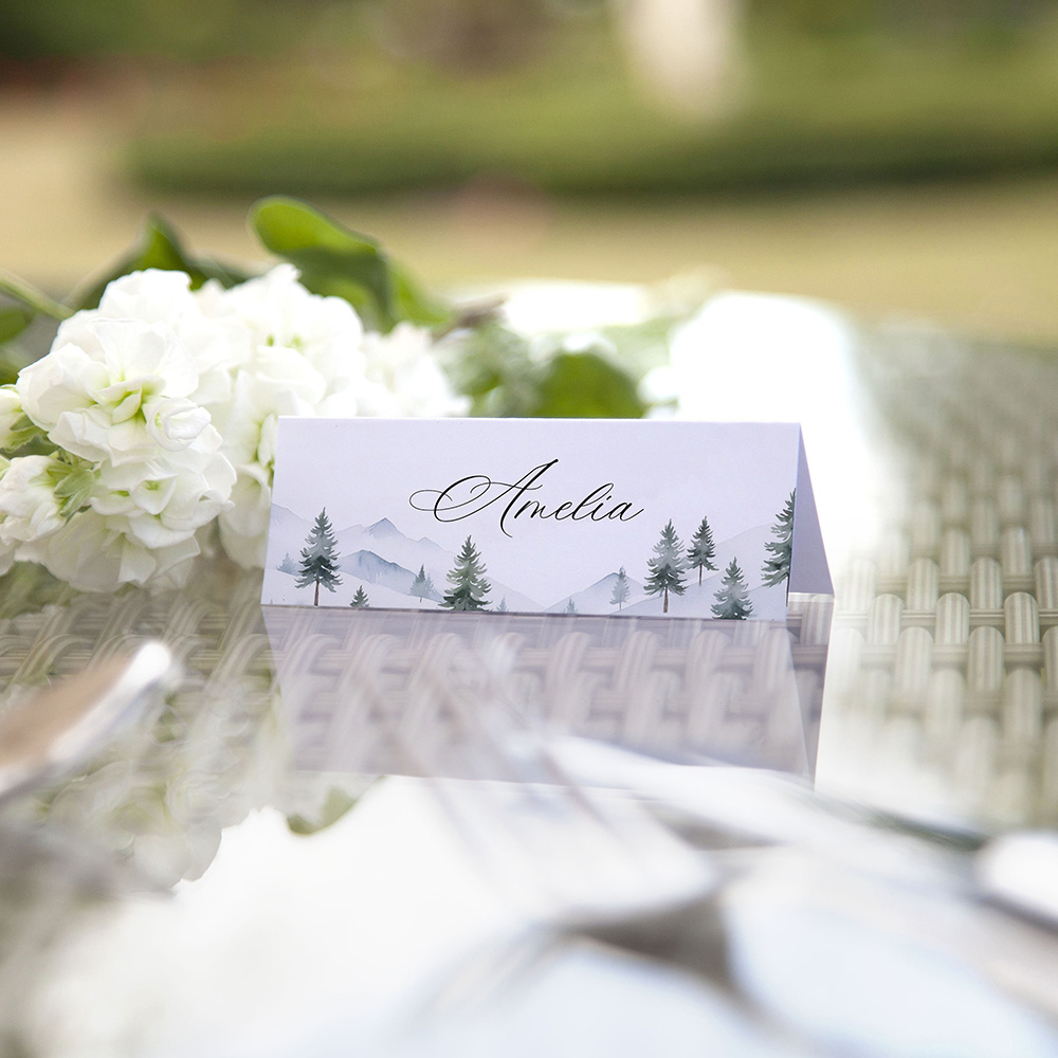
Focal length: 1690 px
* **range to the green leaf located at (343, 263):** 35.8 cm.
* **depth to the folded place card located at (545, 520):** 28.3 cm.
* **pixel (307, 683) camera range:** 25.2 cm.
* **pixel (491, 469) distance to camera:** 28.4 cm.
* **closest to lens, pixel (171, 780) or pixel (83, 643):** Pixel (171, 780).
